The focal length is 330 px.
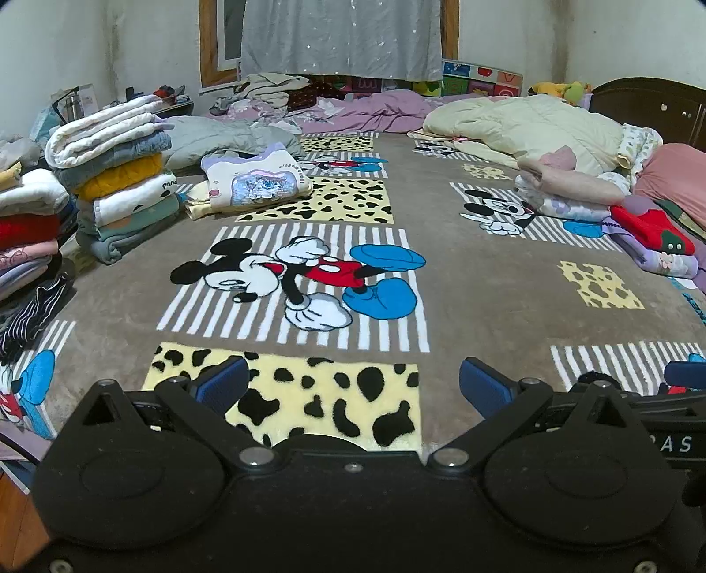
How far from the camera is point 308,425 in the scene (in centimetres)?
28.1

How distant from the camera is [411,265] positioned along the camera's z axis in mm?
484

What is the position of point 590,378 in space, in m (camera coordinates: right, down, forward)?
(0.283, 0.114, 0.308)

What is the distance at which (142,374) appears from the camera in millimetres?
302

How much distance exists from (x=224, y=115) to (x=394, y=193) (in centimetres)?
115.8

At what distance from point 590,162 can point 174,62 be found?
227.6cm

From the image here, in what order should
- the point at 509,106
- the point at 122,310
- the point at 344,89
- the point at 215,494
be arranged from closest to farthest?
the point at 215,494 < the point at 122,310 < the point at 509,106 < the point at 344,89

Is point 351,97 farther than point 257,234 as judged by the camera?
Yes

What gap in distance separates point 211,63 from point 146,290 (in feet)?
6.09

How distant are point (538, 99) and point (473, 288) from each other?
111.4 centimetres

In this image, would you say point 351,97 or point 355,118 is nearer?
point 355,118

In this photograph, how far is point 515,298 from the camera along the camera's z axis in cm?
42.2

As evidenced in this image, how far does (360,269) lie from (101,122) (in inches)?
20.02

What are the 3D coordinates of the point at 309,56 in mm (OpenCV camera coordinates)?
(-251, -1257, 1490)

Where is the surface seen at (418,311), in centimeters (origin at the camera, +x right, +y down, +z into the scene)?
(7.9, 3.5, 40.0)

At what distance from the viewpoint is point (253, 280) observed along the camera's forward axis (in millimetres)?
445

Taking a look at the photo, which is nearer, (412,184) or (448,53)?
(412,184)

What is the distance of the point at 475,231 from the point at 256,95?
53.53 inches

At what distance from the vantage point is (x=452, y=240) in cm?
55.3

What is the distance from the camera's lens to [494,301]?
41.7 cm

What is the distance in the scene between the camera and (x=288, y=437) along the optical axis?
27.2 centimetres

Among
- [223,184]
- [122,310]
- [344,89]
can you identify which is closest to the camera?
[122,310]

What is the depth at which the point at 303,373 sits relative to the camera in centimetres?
32.2
